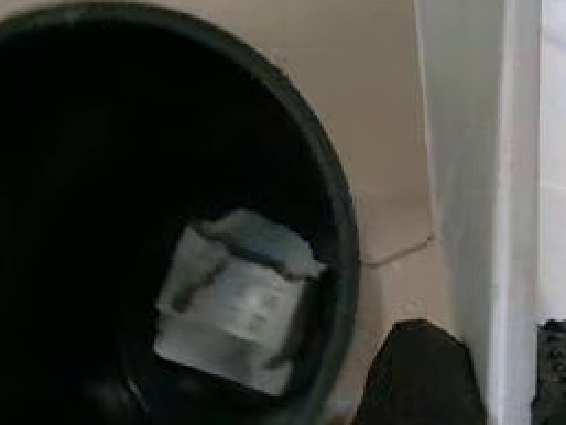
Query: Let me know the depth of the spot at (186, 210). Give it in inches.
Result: 25.8 in
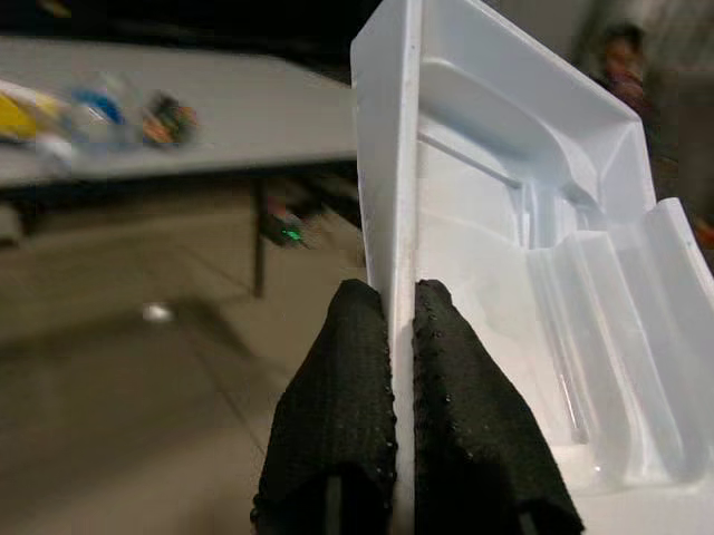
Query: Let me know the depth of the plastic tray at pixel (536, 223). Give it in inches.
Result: 7.1 in
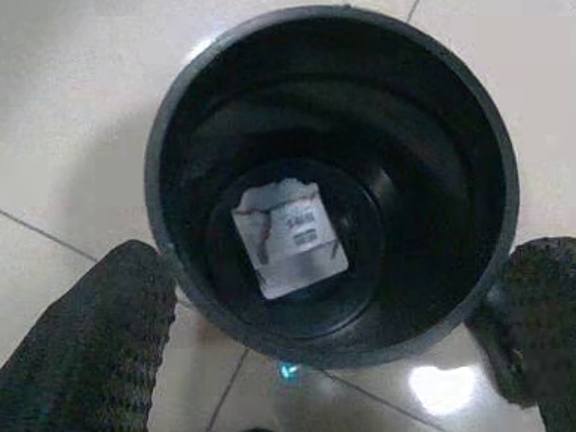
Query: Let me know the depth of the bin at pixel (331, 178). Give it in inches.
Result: 25.2 in
